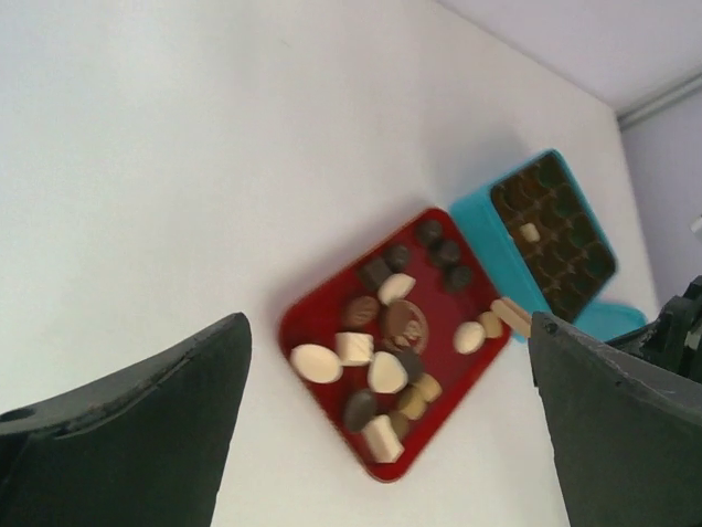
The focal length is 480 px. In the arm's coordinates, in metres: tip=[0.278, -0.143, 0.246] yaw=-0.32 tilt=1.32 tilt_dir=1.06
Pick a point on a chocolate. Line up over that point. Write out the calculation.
Chocolate: at (361, 408)
Where the gripper would land: (199, 396)
Offset right in the picture ≈ 0.120 m
Offset up in the picture ≈ -0.003 m
Picture right, in the arm's axes = (cos(yaw), sin(yaw)) = (cos(-0.32), sin(-0.32)) = (0.949, -0.315)
Picture up, in the arm's axes = (-sin(yaw), cos(yaw)) = (0.315, 0.949)
Move = offset right · picture right + offset up · picture up = 0.120 · (0.949, -0.315) + (-0.003) · (0.315, 0.949) = (0.113, -0.041) m
Goal = tip + move = (0.278, -0.143) + (0.113, -0.041) = (0.391, -0.184) m
Distance to move = √(0.113² + (-0.041)²) = 0.120 m
Lined up before moving (within 0.02 m)? 0.120 ≥ 0.02, so no
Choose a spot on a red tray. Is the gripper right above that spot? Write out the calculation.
Red tray: at (311, 317)
Where the gripper would land: (199, 396)
Offset right in the picture ≈ 0.080 m
Offset up in the picture ≈ 0.068 m
Picture right, in the arm's axes = (cos(yaw), sin(yaw)) = (cos(-0.32), sin(-0.32)) = (0.949, -0.315)
Picture up, in the arm's axes = (-sin(yaw), cos(yaw)) = (0.315, 0.949)
Move = offset right · picture right + offset up · picture up = 0.080 · (0.949, -0.315) + 0.068 · (0.315, 0.949) = (0.097, 0.039) m
Goal = tip + move = (0.278, -0.143) + (0.097, 0.039) = (0.375, -0.104) m
Distance to move = √(0.097² + 0.039²) = 0.105 m
Lined up (within 0.02 m)? 0.105 ≥ 0.02, so no
